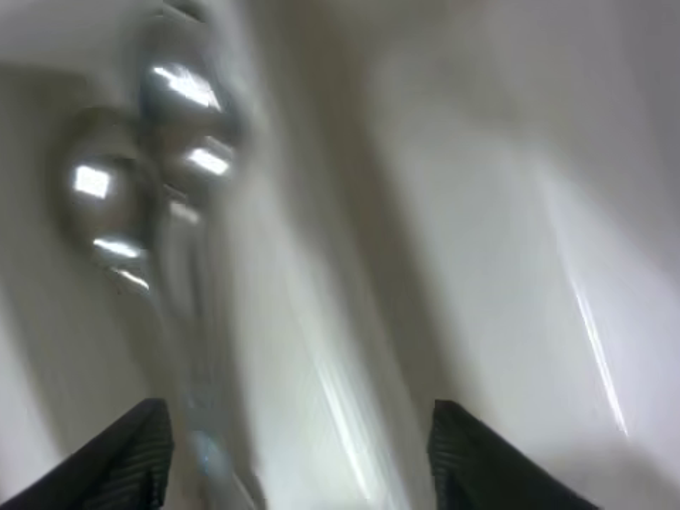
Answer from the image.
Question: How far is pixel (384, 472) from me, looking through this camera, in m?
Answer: 0.190 m

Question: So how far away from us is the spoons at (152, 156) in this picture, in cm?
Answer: 17.5 cm

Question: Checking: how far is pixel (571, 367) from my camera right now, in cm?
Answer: 18.9 cm

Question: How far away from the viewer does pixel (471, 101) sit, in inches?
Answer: 7.1 in

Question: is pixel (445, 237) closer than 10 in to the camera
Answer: yes

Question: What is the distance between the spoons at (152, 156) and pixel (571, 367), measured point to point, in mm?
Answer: 185 mm

